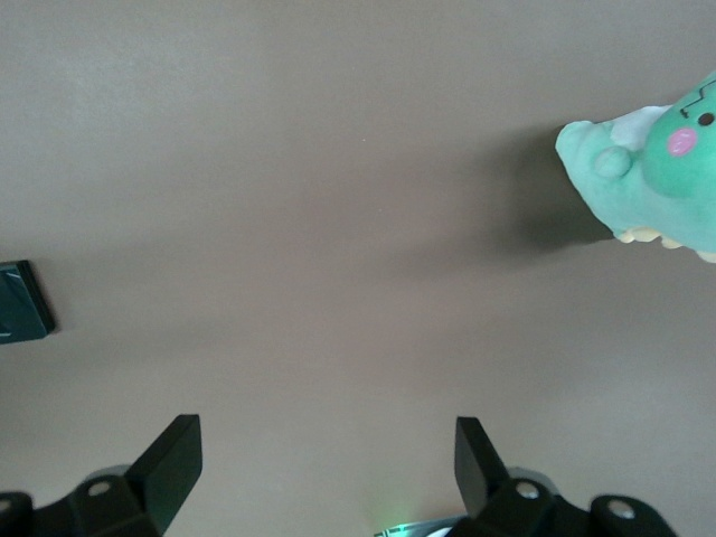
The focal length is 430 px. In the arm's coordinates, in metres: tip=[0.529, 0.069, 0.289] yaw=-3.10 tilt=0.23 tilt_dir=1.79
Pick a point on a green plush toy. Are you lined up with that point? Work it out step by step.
Green plush toy: pixel (640, 167)
Spot straight below the gripper: (334, 231)
Gap right in the image ~ 0.231 m
Gap up in the image ~ 0.073 m
Image right, in the arm's axes = (cos(yaw), sin(yaw)) = (cos(-3.10), sin(-3.10)) = (-0.999, -0.042)
Image up, in the arm's axes = (-sin(yaw), cos(yaw)) = (0.042, -0.999)
Move = gap right * image right + gap up * image up = 0.231 * (-0.999, -0.042) + 0.073 * (0.042, -0.999) = (-0.228, -0.083) m
Goal = tip + move = (0.529, 0.069) + (-0.228, -0.083) = (0.301, -0.014) m
Distance to move = sqrt((-0.228)**2 + (-0.083)**2) = 0.243 m
Lined up (within 0.02 m)? 0.243 >= 0.02, so no
